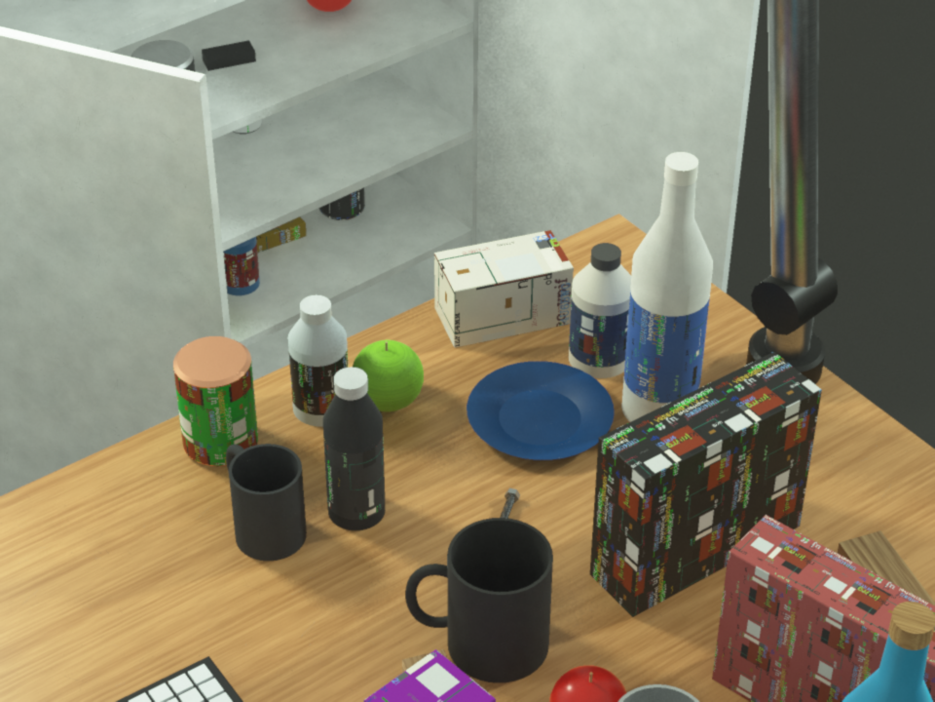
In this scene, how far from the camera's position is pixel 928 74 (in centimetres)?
371.0

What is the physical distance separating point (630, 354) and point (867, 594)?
16.71 inches

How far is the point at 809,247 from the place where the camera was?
1.898 meters

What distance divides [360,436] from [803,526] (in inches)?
16.94

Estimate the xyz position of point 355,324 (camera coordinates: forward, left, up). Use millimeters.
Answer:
(3115, 179, 43)

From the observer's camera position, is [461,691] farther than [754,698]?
No

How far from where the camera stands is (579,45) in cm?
265.9

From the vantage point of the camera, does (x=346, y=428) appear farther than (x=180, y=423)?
No

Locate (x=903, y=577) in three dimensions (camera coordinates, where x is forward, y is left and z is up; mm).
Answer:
(1741, -388, -202)

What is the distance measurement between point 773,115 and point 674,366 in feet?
0.843

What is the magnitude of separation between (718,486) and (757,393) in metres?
0.089

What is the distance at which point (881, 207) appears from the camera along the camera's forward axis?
11.105 ft

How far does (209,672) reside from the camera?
168.5 centimetres

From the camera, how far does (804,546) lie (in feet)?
5.261

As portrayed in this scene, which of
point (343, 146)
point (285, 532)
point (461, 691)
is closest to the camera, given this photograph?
point (461, 691)

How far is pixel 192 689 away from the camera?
1.670m

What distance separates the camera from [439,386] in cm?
199.5
